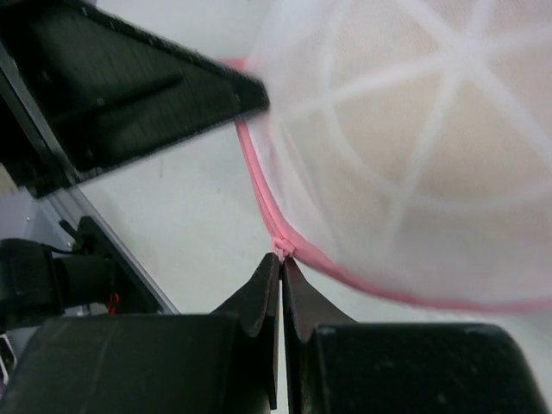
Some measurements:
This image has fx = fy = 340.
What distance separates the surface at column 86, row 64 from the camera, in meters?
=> Approx. 0.124 m.
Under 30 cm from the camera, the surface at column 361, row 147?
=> Yes.
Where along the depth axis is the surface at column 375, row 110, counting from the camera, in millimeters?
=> Approx. 132 mm.
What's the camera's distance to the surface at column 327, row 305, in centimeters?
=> Approx. 8.9 cm.
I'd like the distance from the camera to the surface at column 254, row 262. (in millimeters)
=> Approx. 314 mm.
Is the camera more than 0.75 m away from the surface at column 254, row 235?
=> No.
